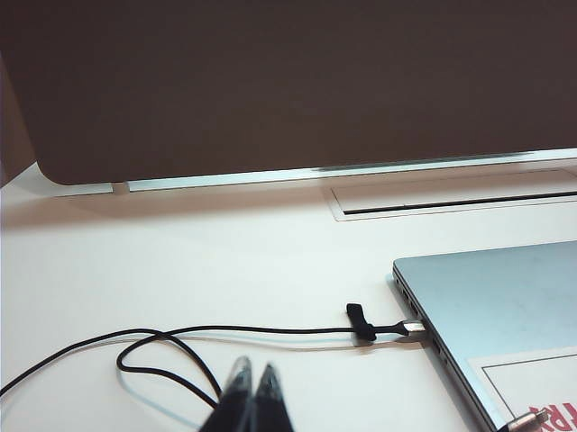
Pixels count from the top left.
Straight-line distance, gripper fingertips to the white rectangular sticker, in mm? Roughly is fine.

237 mm

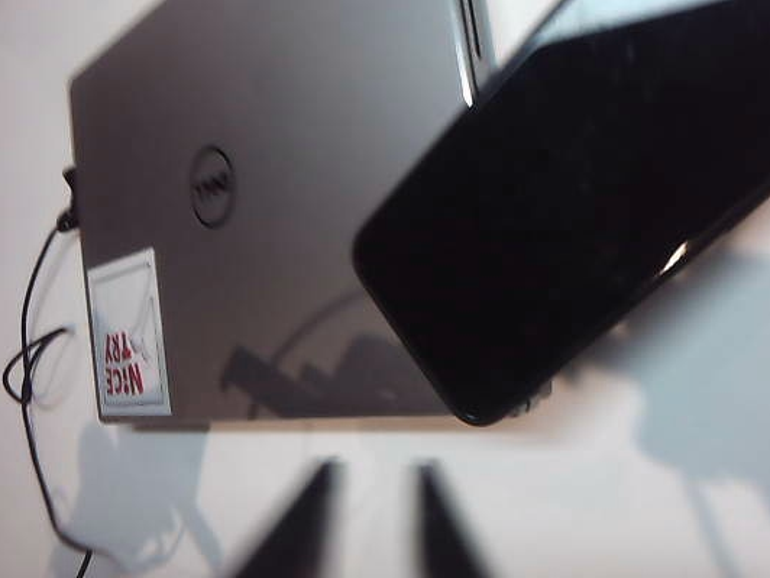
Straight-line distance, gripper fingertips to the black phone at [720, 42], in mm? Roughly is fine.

140 mm

